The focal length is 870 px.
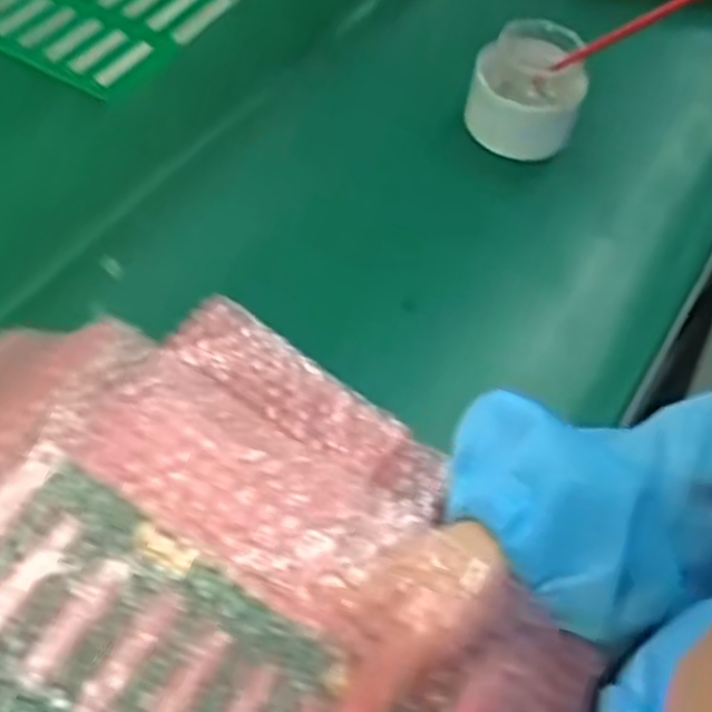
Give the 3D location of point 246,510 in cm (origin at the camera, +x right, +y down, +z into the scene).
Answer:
(-4.7, 6.6, 38.0)

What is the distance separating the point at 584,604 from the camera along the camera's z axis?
1.294ft

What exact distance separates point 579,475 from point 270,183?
437mm

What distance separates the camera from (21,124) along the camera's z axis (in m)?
0.735

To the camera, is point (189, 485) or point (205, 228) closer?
point (189, 485)

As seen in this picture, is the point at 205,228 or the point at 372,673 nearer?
the point at 372,673

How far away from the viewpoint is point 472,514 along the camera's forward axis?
404 mm

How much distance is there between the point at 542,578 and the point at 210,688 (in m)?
0.150

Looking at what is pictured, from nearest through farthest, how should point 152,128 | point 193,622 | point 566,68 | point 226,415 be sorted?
point 193,622 < point 226,415 < point 566,68 < point 152,128

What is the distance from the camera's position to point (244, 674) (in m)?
0.362

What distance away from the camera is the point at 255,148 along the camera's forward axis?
716mm

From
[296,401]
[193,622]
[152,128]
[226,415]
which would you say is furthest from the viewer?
[152,128]

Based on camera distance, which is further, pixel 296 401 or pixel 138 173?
pixel 138 173

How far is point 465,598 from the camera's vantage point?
1.214 feet

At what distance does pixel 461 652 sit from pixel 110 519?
0.510 ft

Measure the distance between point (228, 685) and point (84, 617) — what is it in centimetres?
6.4

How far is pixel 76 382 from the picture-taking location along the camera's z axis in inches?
16.21

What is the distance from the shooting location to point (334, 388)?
1.689 ft

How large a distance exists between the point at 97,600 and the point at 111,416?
8.1 centimetres

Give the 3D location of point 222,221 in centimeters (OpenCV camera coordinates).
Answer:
(-11.8, -12.0, 76.8)

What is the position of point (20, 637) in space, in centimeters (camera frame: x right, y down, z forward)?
(-13.0, 10.9, 35.0)

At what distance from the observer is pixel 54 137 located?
0.735 meters

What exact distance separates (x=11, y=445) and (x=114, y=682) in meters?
0.111
